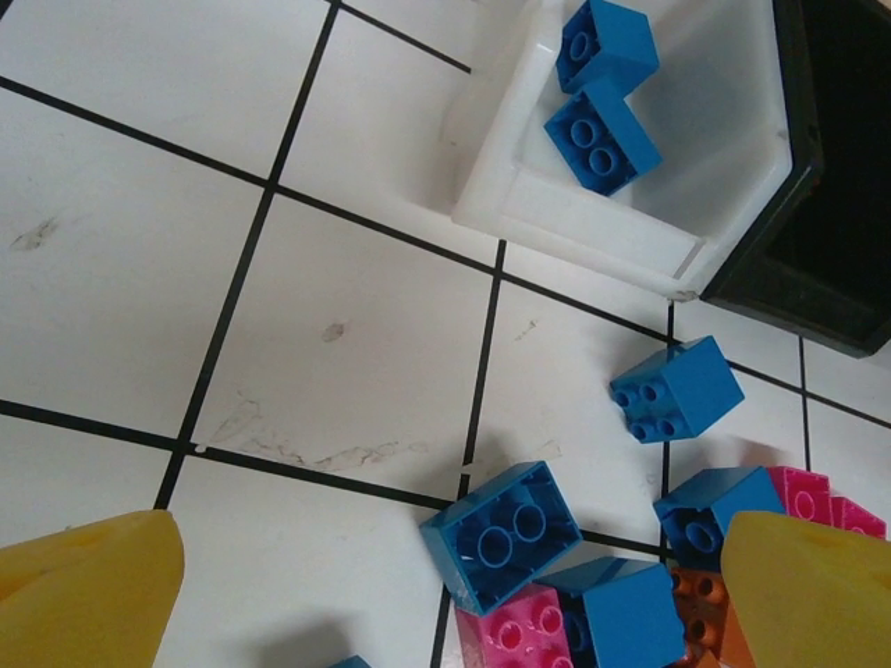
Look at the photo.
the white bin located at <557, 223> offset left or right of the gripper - right: 4.2 centimeters
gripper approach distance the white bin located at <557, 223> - 14.0 centimeters
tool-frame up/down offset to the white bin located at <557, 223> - up: 1.7 centimeters
